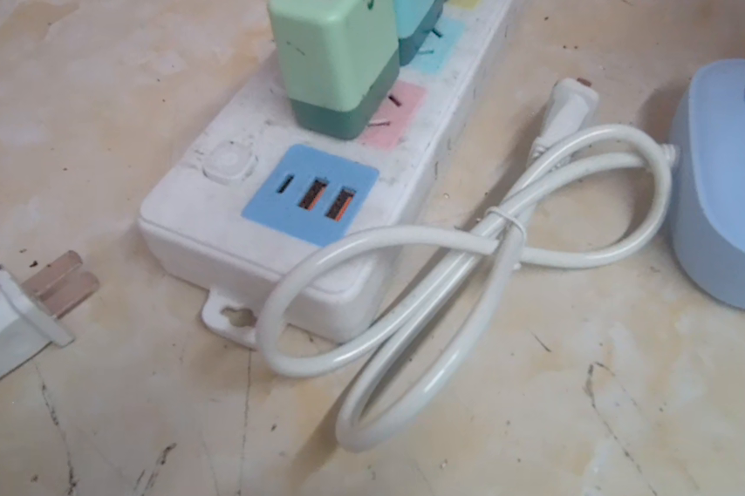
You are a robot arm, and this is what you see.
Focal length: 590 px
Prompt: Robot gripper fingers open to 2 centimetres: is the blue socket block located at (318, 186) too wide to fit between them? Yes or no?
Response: Yes.

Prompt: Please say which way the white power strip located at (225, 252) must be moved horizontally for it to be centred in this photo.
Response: Right.

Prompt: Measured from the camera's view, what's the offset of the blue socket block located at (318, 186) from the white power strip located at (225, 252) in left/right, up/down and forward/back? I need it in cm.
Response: Right 2.4 centimetres / up 1.9 centimetres / forward 1.8 centimetres.

